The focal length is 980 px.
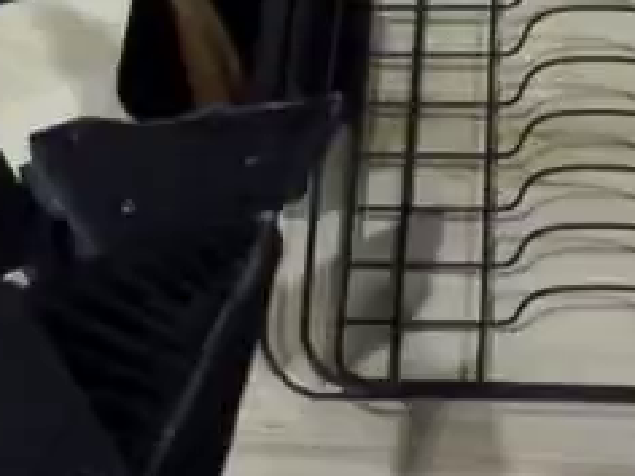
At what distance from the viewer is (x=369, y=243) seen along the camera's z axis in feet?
1.567

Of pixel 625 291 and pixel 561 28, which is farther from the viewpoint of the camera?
pixel 561 28

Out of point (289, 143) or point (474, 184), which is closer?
point (289, 143)

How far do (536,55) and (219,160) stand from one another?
0.788 feet

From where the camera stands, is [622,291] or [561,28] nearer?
[622,291]

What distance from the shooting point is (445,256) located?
47.1 cm

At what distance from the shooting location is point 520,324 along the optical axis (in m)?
0.459

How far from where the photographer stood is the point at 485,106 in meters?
0.490

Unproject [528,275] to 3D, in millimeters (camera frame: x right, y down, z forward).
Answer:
(101, 18, 464)

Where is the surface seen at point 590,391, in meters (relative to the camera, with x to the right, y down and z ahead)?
(0.115, 0.065, 0.412)

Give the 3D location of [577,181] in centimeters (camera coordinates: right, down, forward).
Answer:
(12.8, -2.7, 47.4)

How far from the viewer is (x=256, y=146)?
321 millimetres

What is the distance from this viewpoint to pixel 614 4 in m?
0.496

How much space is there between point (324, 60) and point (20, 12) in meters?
0.179

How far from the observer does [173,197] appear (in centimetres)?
30.5

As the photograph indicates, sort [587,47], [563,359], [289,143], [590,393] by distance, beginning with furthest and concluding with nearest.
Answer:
1. [587,47]
2. [563,359]
3. [590,393]
4. [289,143]

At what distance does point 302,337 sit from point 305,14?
0.475 feet

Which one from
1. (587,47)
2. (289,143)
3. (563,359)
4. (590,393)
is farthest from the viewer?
(587,47)

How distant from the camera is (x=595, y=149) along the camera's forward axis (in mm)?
477

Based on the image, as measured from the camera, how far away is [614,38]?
1.610 ft

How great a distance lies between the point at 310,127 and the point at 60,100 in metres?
0.235

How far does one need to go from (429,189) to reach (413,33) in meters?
0.086

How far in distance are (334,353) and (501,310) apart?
8.0cm
